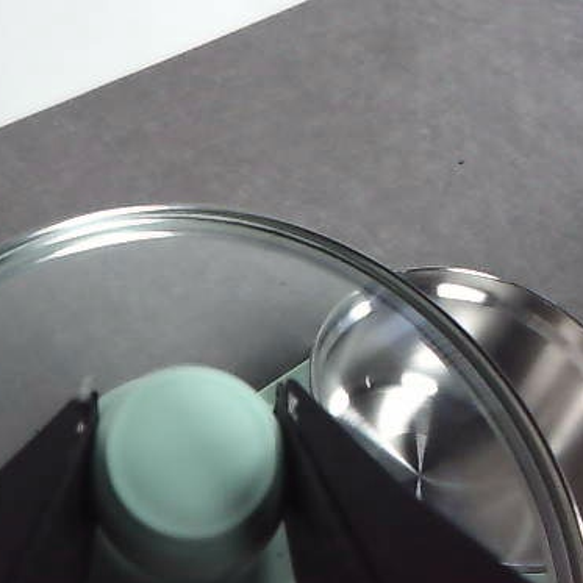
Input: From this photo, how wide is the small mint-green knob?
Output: 1.1 inches.
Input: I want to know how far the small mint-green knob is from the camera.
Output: 4.2 inches.
